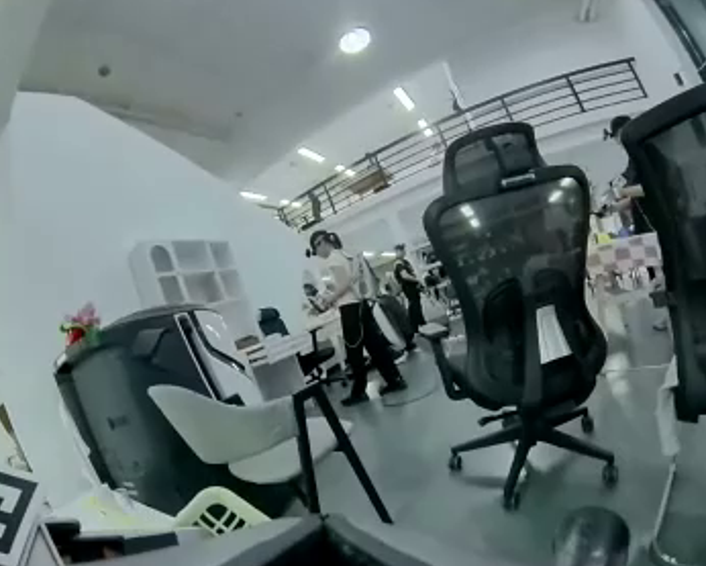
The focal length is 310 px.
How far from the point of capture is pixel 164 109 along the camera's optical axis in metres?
5.238

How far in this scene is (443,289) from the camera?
17.715 feet

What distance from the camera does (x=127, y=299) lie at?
6.955ft

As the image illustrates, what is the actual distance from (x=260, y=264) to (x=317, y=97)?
412.9cm

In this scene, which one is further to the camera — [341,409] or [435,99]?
[435,99]

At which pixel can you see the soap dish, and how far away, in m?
(225,507), 0.198 m

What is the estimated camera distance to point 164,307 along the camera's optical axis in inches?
45.29

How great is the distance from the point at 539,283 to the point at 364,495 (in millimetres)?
1087

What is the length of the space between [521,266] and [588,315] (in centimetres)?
30.1

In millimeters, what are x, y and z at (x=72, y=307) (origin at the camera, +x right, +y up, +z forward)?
(-1973, -57, 1703)

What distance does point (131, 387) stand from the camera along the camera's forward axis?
2.875ft

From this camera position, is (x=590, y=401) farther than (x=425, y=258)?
No

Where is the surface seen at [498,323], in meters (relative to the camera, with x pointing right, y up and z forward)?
(0.449, -0.110, 0.906)

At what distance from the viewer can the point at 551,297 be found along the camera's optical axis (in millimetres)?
834

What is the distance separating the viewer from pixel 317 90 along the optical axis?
5.847m

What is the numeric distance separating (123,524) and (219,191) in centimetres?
376.0

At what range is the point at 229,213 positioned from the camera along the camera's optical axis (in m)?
3.629

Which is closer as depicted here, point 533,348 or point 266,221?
point 533,348
